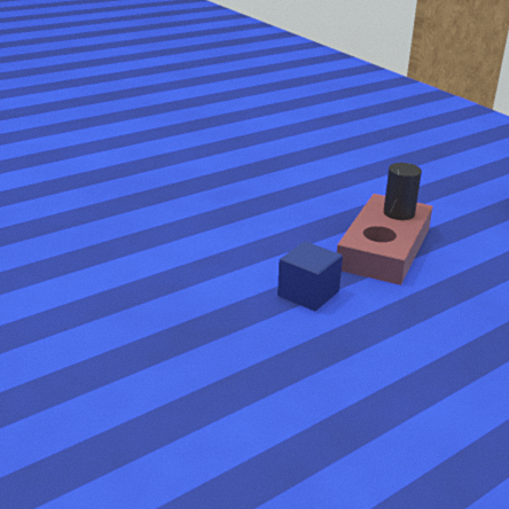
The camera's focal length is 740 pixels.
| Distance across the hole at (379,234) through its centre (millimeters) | 18mm |
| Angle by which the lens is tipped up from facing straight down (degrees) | 59 deg |
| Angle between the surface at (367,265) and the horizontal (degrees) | 90 deg |
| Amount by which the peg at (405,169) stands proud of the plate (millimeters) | 27mm |
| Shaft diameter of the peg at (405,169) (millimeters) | 18mm |
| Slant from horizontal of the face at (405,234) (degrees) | 0 deg |
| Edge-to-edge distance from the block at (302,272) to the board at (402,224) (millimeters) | 18mm |
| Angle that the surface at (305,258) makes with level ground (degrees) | 0 deg |
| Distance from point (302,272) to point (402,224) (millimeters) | 85mm |
